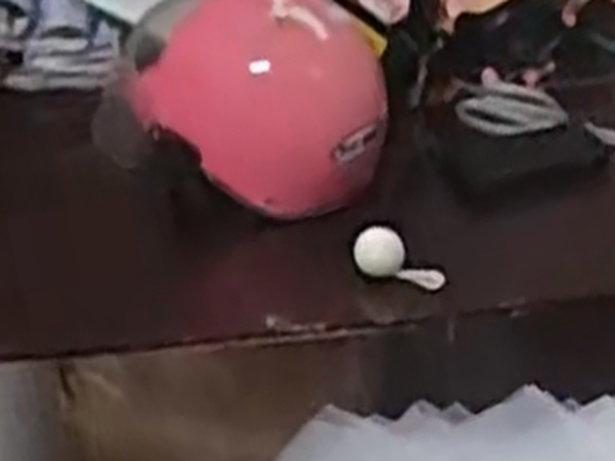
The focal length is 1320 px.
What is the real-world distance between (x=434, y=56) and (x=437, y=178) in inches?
8.28

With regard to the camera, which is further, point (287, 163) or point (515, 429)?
point (287, 163)

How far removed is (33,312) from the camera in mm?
1364

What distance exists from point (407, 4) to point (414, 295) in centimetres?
48.8

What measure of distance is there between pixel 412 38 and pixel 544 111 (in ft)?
0.59

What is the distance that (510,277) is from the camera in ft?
3.88

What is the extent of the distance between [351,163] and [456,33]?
0.36 m

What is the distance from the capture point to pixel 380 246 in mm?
1188

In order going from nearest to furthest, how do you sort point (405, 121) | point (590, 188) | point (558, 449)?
point (558, 449)
point (590, 188)
point (405, 121)

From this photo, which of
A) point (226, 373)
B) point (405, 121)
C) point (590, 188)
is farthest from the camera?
point (405, 121)

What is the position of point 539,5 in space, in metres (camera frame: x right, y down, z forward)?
(0.284, -0.274, 1.608)

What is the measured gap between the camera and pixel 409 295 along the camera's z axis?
3.906 ft

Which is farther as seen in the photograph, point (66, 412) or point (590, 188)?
point (66, 412)

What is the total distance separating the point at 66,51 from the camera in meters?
1.62

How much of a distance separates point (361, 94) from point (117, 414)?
521mm

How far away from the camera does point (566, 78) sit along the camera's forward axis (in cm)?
162.2

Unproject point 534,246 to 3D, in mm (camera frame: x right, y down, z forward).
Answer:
(207, 15, 1194)

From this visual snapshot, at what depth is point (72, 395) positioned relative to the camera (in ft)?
4.84

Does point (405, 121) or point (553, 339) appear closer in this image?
point (553, 339)

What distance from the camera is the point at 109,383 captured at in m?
1.47

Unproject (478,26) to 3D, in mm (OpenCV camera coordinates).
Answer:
(205, -244, 1578)

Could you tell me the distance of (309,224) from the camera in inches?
55.15

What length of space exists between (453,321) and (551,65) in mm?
529
